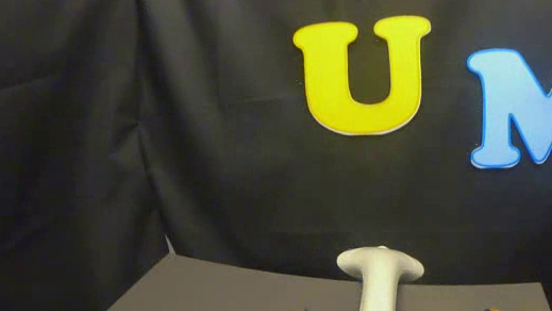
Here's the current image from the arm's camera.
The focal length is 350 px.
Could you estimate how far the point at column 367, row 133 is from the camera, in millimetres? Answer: 784 millimetres
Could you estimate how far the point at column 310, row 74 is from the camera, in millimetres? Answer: 804 millimetres
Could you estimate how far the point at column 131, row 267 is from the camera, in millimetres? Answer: 863 millimetres
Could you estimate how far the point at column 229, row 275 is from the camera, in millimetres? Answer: 465 millimetres
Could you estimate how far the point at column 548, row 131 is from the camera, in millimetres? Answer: 583 millimetres
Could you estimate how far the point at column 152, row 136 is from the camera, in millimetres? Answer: 940 millimetres
